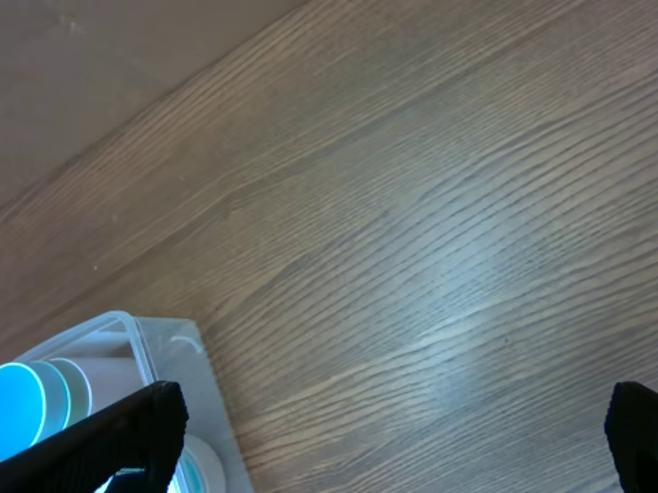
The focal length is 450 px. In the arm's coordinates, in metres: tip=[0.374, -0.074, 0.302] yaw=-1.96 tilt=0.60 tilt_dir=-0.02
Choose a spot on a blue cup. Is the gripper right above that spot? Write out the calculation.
Blue cup: at (19, 412)
Where the gripper would land: (475, 325)
Offset right in the picture ≈ -0.361 m
Offset up in the picture ≈ -0.073 m
Picture right, in the arm's axes = (cos(yaw), sin(yaw)) = (cos(-1.96), sin(-1.96)) = (-0.379, -0.925)
Picture up, in the arm's axes = (-sin(yaw), cos(yaw)) = (0.925, -0.379)
Move = offset right · picture right + offset up · picture up = -0.361 · (-0.379, -0.925) + (-0.073) · (0.925, -0.379) = (0.069, 0.362) m
Goal = tip + move = (0.374, -0.074) + (0.069, 0.362) = (0.443, 0.288) m
Distance to move = √(0.069² + 0.362²) = 0.369 m
Lined up (within 0.02 m)? 0.369 ≥ 0.02, so no
